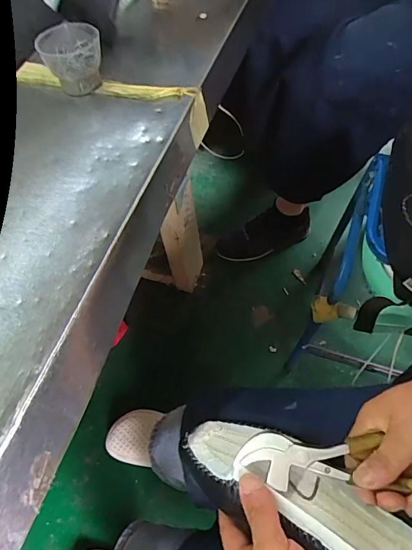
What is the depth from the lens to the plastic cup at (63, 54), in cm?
44.0
